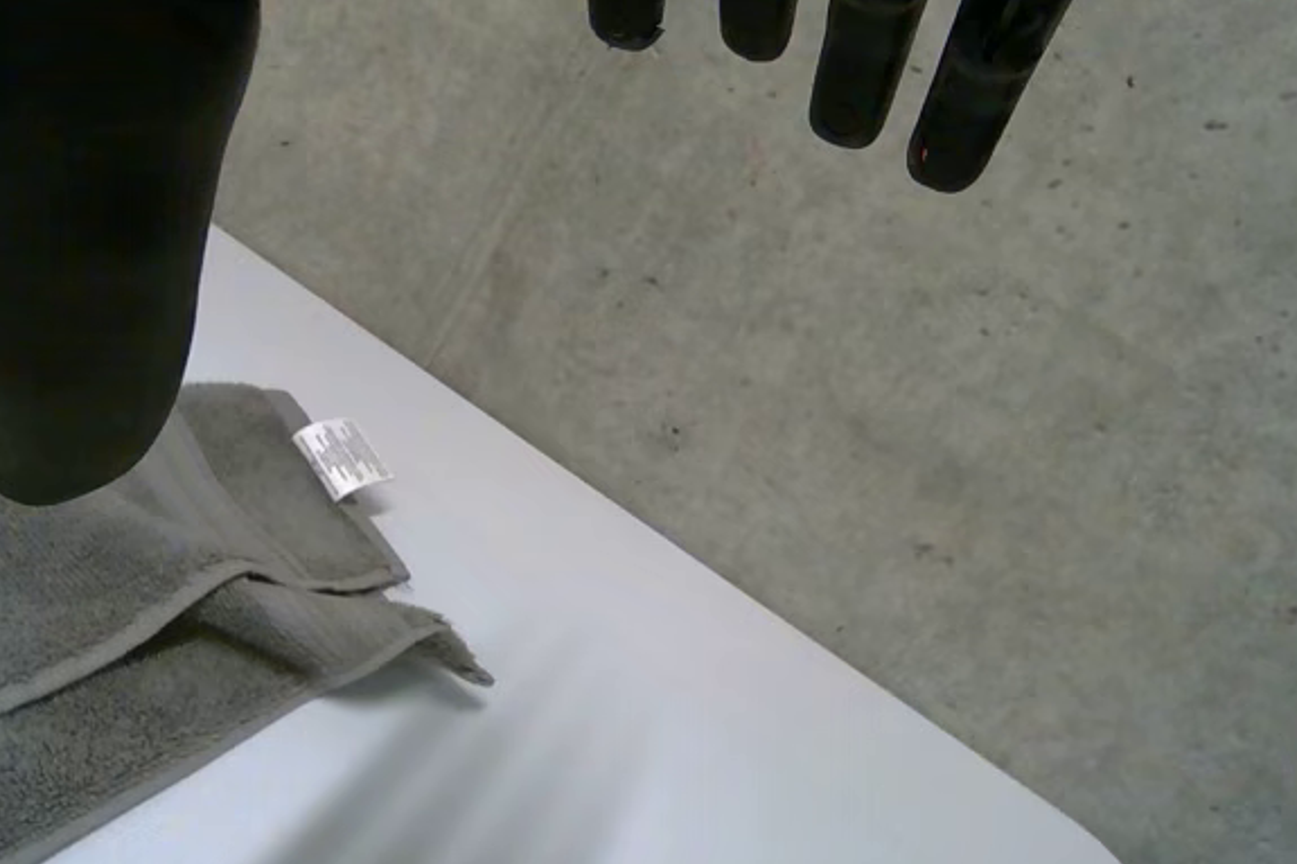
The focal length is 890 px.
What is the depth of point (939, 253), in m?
0.624
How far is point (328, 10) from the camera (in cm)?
75.1
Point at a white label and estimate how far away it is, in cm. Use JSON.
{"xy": [348, 463], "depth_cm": 48.1}
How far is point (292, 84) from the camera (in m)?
0.771
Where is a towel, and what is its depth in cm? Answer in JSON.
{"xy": [71, 653], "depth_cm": 31.5}
